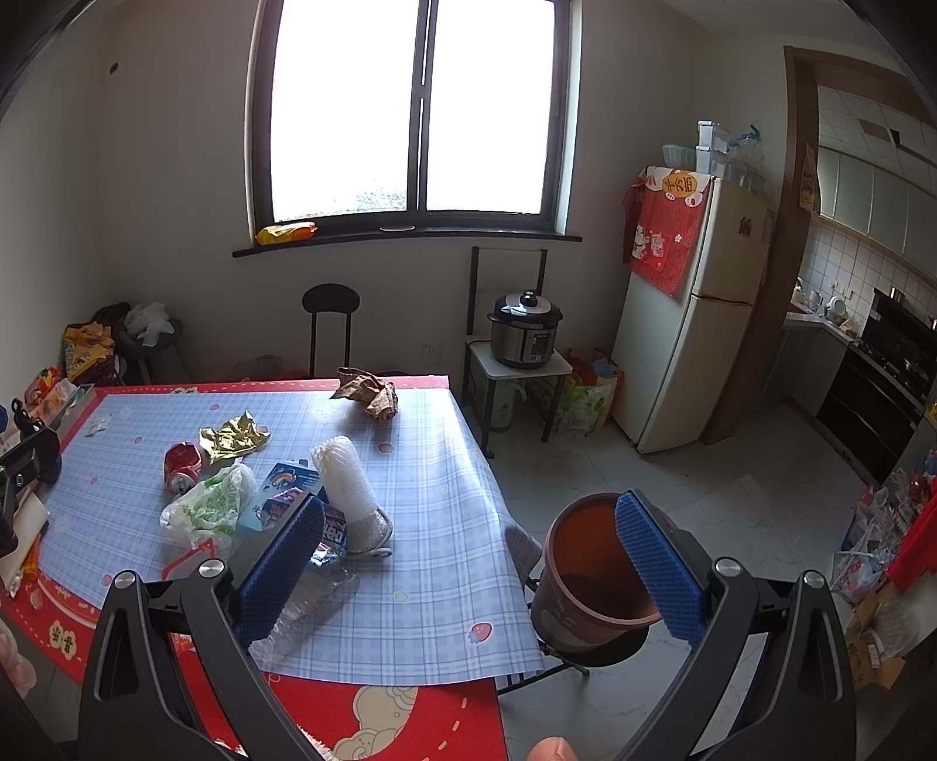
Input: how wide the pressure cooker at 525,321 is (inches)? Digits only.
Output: 10.7
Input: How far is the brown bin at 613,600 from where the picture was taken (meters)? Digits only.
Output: 0.595
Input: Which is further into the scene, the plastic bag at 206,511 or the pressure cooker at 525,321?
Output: pressure cooker
